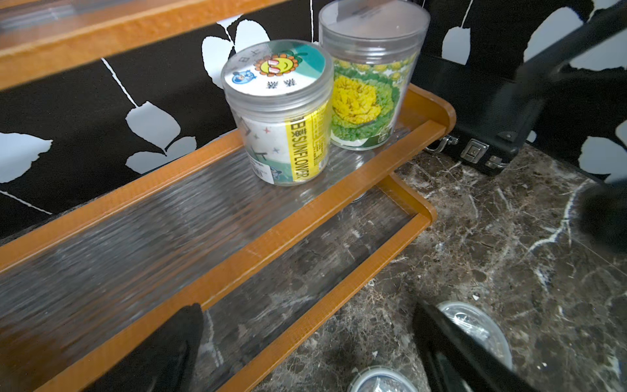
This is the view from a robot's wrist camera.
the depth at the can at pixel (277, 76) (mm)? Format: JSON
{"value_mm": 149}
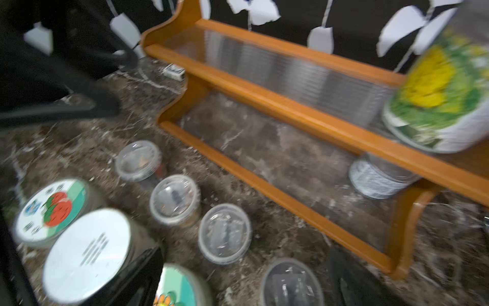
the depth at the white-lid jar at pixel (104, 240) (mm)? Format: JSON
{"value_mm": 186}
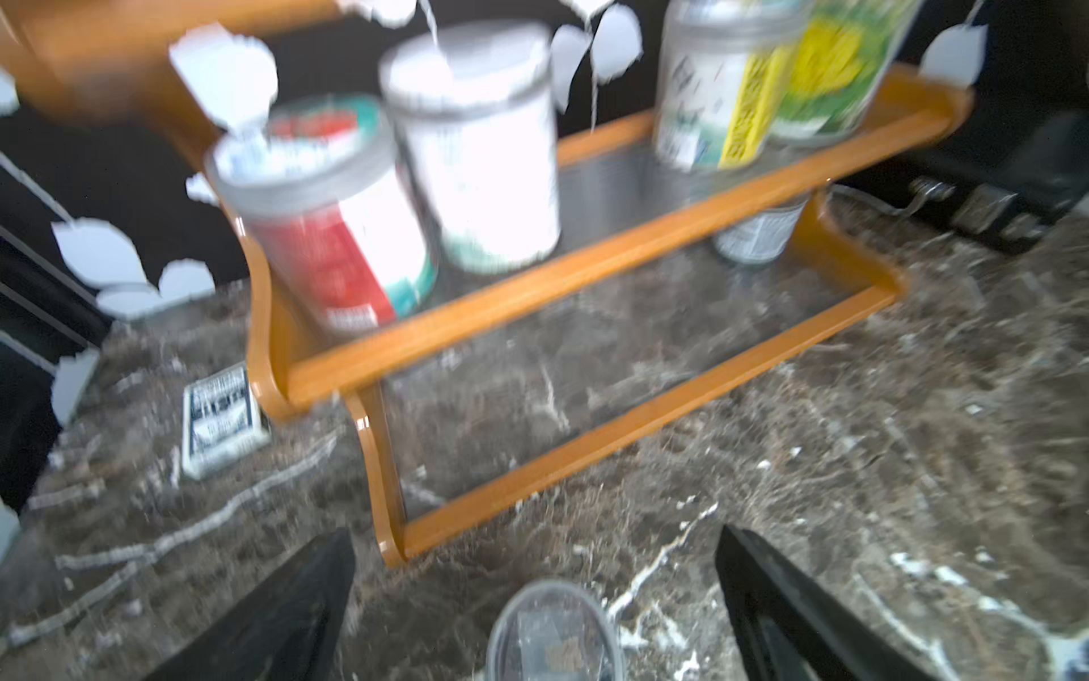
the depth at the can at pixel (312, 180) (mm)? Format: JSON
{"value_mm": 159}
